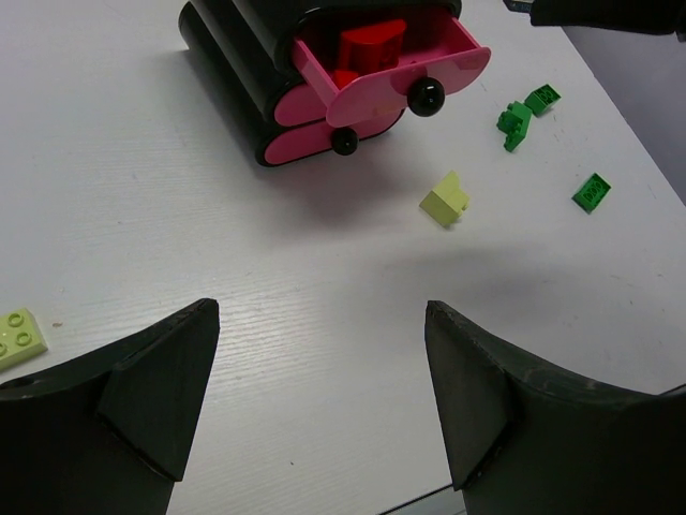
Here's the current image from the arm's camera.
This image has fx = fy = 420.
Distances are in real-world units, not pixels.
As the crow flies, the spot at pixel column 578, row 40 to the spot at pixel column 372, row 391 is thirty-three inches.
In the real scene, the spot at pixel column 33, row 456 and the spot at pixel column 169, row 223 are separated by fourteen inches, point to point.
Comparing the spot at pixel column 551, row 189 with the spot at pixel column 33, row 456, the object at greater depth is the spot at pixel column 551, row 189.
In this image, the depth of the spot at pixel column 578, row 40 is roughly thirty-three inches.
